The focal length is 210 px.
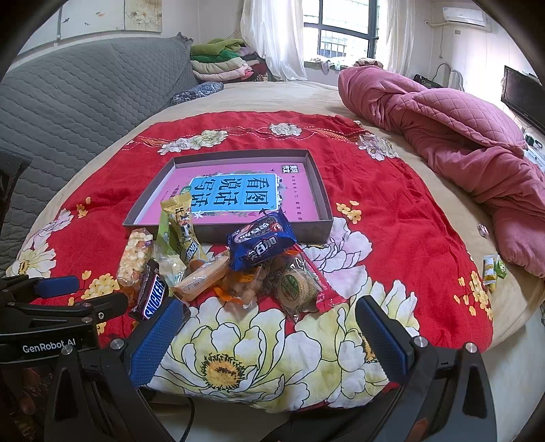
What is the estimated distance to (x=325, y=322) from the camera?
18.8cm

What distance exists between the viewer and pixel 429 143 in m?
0.479

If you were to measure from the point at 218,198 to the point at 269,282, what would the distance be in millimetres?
188

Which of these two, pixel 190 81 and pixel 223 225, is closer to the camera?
pixel 223 225

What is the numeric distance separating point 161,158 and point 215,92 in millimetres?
1037

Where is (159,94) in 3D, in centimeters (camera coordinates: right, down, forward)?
(-68.1, -89.3, 92.9)

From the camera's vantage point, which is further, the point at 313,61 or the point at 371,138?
the point at 313,61

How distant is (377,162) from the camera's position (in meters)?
0.443

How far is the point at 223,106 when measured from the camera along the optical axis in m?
0.804

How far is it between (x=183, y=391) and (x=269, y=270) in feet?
0.519

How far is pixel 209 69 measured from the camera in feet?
4.479

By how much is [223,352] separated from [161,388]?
0.084 metres

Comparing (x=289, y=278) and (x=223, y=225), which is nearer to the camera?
(x=289, y=278)

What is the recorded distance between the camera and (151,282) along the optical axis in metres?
0.205

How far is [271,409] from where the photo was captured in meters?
0.158

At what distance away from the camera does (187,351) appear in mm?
169

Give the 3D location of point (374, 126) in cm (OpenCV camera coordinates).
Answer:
(41.6, -44.5, 67.1)

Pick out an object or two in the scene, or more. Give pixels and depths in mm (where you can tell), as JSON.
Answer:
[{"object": "grey padded headboard", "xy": [85, 98]}, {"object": "biscuit pack", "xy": [296, 289], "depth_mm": 191}, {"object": "pink quilt", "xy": [460, 136]}]
